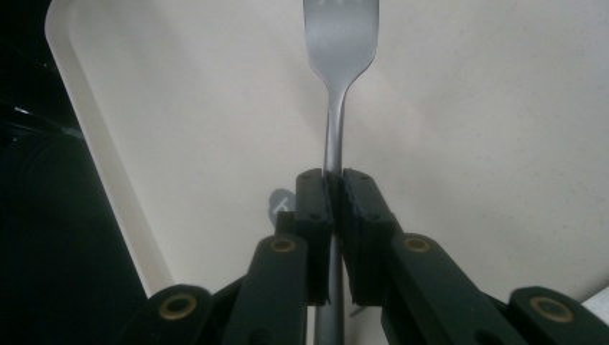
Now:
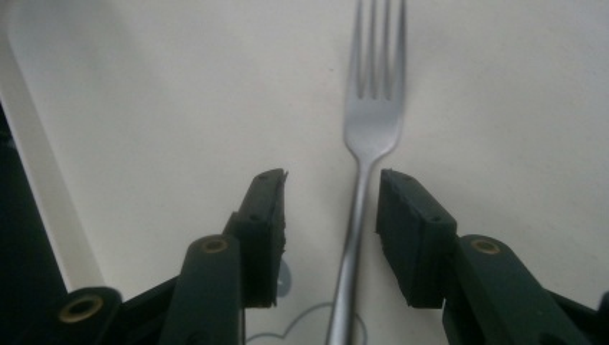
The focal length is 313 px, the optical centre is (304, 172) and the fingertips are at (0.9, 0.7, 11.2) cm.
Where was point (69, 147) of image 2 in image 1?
[124, 133]
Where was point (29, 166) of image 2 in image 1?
[97, 159]
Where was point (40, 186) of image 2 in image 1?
[108, 177]
